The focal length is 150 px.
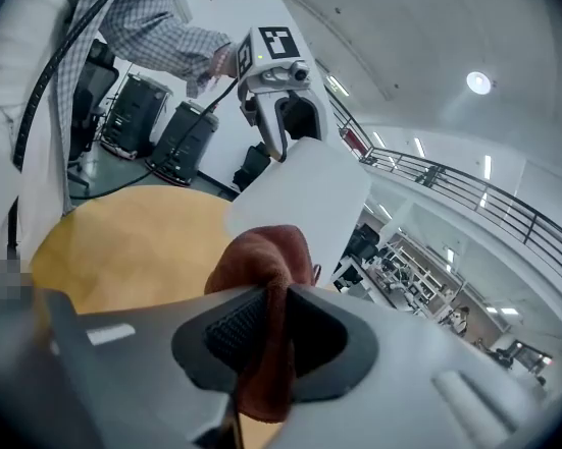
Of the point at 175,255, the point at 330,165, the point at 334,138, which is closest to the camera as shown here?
the point at 330,165

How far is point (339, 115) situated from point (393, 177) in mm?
2434

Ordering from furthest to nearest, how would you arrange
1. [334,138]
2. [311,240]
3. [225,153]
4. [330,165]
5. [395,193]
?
[395,193], [334,138], [225,153], [330,165], [311,240]

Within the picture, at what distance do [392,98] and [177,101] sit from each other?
5985mm

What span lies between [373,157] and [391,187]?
6.106 ft

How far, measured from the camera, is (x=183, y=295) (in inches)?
10.24

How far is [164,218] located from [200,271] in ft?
0.623

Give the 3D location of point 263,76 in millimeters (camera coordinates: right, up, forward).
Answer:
(-21, 176, 136)

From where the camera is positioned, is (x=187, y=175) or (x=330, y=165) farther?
(x=187, y=175)

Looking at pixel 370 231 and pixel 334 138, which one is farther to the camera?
pixel 334 138

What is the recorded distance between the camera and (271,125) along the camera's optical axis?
0.163 metres

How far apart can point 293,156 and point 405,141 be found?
691.8 cm

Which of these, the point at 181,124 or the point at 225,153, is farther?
the point at 225,153

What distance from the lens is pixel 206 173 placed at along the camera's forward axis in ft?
7.310

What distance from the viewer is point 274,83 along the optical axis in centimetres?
14.6

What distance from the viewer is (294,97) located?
17.4cm

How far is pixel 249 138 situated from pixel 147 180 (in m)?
1.536

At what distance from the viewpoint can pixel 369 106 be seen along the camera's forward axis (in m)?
4.495

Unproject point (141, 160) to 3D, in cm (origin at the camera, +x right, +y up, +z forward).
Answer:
(-181.9, 79.3, 147.5)

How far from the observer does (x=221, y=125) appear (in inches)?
73.93

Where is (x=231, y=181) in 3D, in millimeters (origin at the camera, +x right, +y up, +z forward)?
(-840, 711, 2443)

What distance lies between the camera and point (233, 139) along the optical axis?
6.755 feet

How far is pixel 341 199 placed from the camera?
6.05 inches
